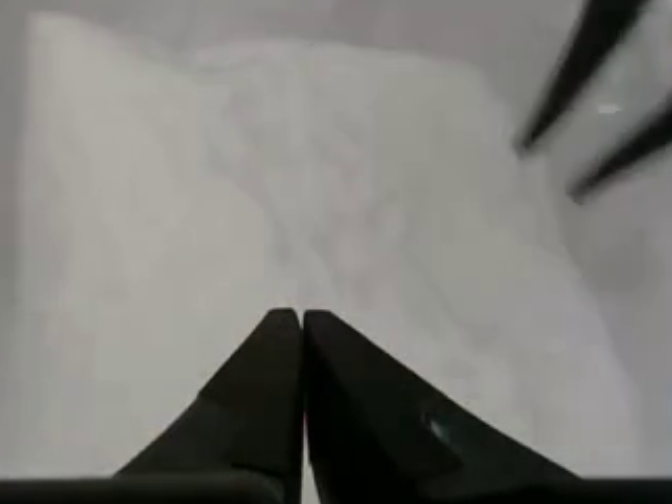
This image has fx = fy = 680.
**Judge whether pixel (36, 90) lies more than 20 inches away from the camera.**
No

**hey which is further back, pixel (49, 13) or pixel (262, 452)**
Pixel (49, 13)

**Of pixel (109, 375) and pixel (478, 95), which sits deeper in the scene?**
Pixel (478, 95)

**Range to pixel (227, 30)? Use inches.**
12.7 inches

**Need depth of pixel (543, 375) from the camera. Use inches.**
11.4 inches

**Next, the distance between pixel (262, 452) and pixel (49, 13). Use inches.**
11.5 inches

